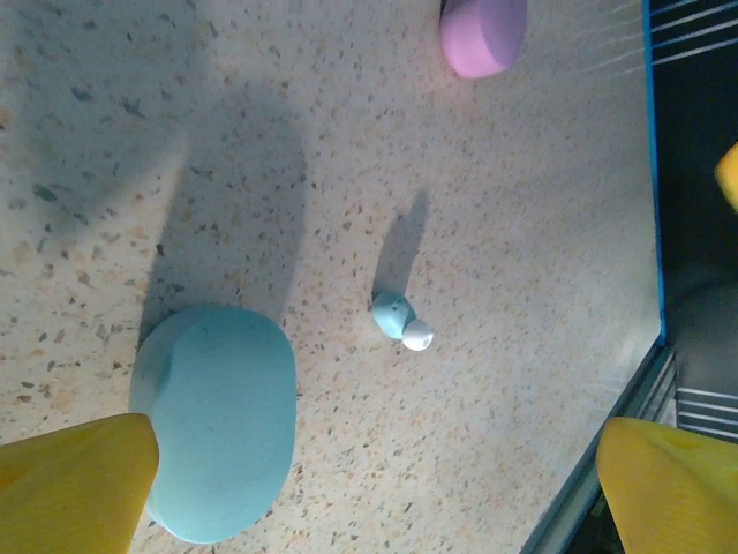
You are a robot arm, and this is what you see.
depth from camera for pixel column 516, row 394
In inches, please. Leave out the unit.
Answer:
10.9
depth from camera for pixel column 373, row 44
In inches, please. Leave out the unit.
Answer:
7.2
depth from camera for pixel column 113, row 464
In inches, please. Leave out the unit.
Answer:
3.2
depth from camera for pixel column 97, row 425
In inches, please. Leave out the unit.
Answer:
3.2
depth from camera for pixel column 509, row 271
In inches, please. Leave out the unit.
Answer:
10.6
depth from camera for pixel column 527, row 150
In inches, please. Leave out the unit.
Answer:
11.2
